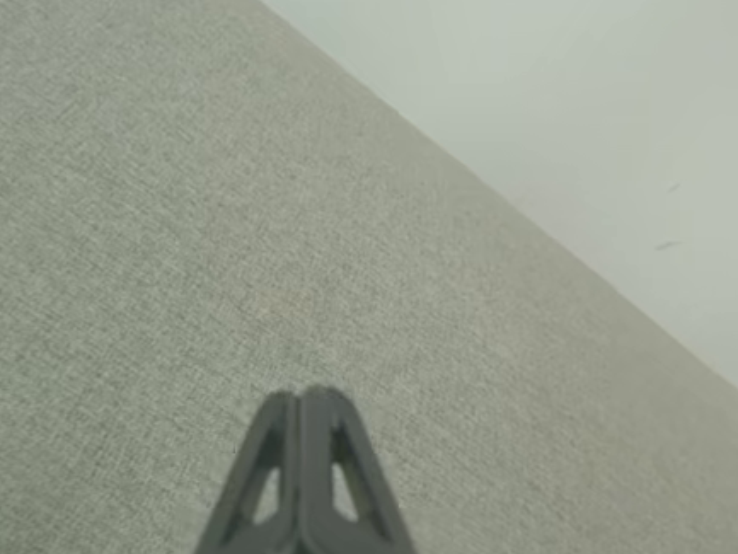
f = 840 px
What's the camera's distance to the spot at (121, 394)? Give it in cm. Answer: 19.8
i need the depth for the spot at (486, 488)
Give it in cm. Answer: 26.0
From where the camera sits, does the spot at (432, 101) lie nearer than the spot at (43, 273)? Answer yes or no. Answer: No
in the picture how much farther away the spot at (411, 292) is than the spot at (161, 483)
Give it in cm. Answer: 12.2
